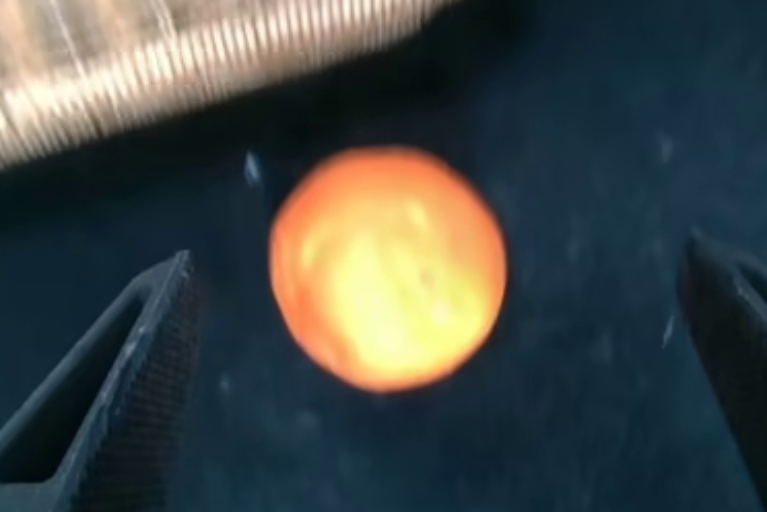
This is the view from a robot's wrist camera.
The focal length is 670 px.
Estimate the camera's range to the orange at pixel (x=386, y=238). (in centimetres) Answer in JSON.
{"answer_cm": 17.7}
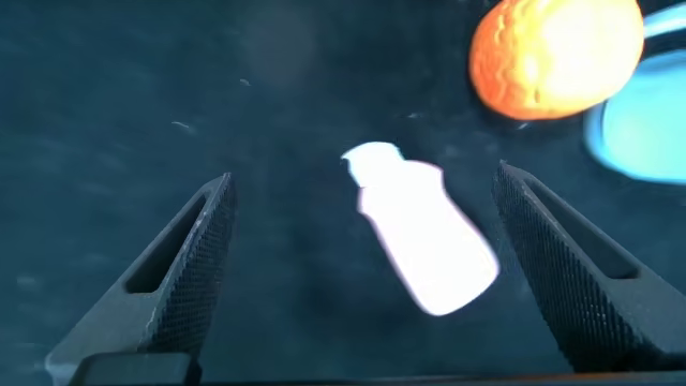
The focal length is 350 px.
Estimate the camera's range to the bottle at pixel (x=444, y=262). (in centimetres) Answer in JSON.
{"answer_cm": 20.4}
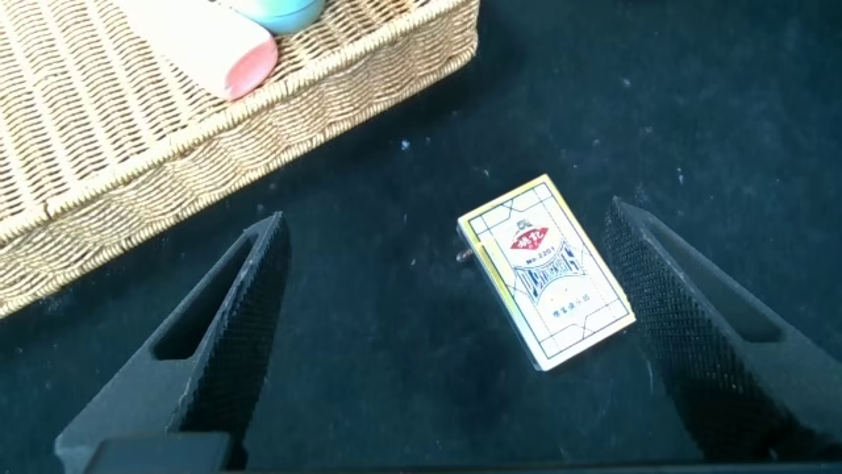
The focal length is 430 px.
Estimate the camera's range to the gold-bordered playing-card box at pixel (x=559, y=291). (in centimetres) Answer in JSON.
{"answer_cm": 23.5}
